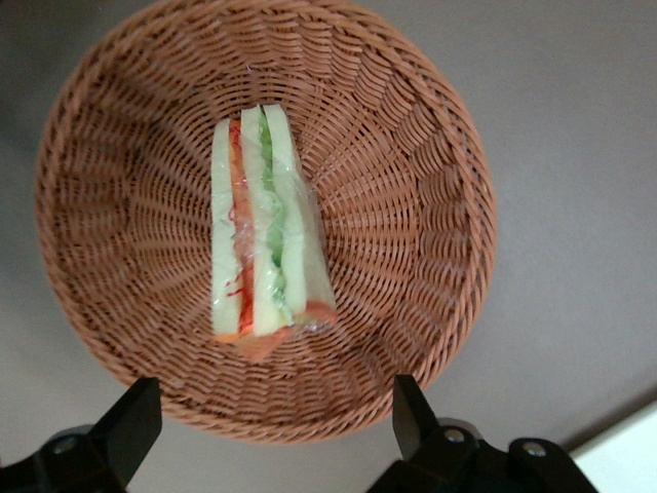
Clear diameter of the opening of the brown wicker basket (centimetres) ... 27.6 cm
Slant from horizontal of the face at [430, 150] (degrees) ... 61 degrees
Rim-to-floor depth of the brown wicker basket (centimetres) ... 4.3 cm
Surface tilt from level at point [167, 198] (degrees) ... 1 degree
